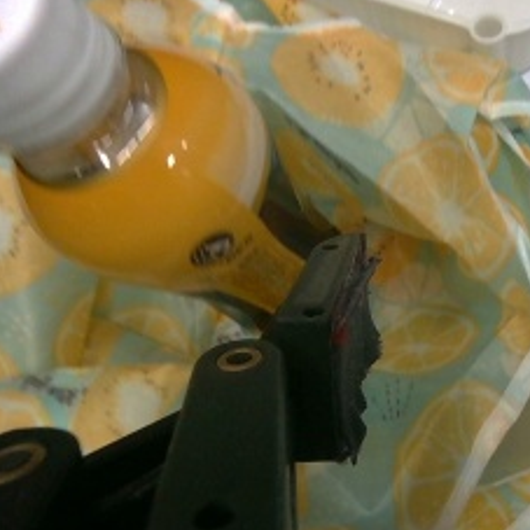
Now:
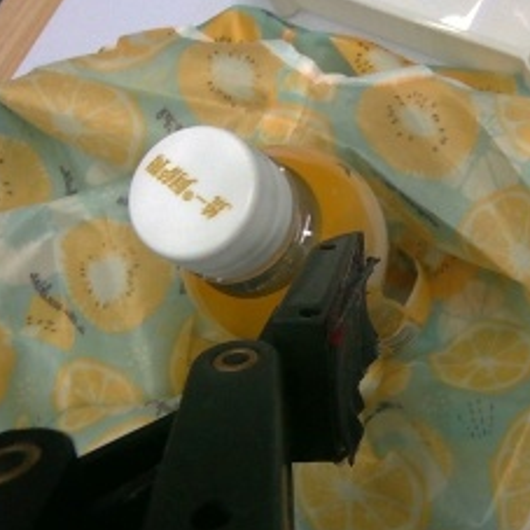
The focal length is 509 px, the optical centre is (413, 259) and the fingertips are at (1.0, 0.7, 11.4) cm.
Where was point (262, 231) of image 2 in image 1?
[50, 76]
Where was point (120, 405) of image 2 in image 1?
out of view
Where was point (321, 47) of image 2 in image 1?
[247, 0]
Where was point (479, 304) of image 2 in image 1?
[418, 289]
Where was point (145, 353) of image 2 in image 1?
[27, 323]
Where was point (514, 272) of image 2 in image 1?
[441, 231]
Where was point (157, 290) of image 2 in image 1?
[46, 252]
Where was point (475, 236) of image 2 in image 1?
[396, 190]
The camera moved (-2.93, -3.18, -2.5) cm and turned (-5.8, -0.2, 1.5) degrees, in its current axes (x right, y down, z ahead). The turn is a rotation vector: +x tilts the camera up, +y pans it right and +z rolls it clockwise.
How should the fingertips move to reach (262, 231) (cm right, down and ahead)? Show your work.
Match in image 1: (50, 76)
Lens distortion: small
Without the rotation = (50, 76) rotated by (5.8, 0.2, -1.5) degrees = (32, 26)
Shift in x = 32 − 262 = -230 px
Pixels from centre = 32 − 413 = -381 px
Depth = (focal length × move right − pixels from centre × move ahead) ÷ shift = (509 × (-2.93) − (-381) × (-2.5)) ÷ (-230) = (-1491.37 − 952.5) ÷ (-230) = -2443.87 ÷ (-230) = 10.6 cm
Right of the camera = (x − centre x) × depth ÷ focal length = (262 − 413) × 10.6 ÷ 509 = -3.1 cm
Down from the camera = (y − centre y) × depth ÷ focal length = (231 − 259) × 10.6 ÷ 509 = -0.6 cm
Offset = (right, down, depth) − fingertips = (-3.1, -0.6, 10.6) − (1.0, 0.7, 11.4) = (-4.1, -1.3, -0.8) cm
Between the fingers? maybe
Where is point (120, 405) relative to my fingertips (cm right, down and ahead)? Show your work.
Match in image 1: out of view, so can't triangulate
Depth ≈ 21.0 cm
Right of the camera = (x − centre x) × depth ÷ focal length = (120 − 413) × 21.0 ÷ 509 = -12.1 cm
Down from the camera = (y − centre y) × depth ÷ focal length = (405 − 259) × 21.0 ÷ 509 = 6.0 cm
Offset = (right, down, depth) − fingertips = (-12.1, 6.0, 21.0) − (1.0, 0.7, 11.4) = (-13.1, 5.3, 9.6) cm
Between the fingers? no
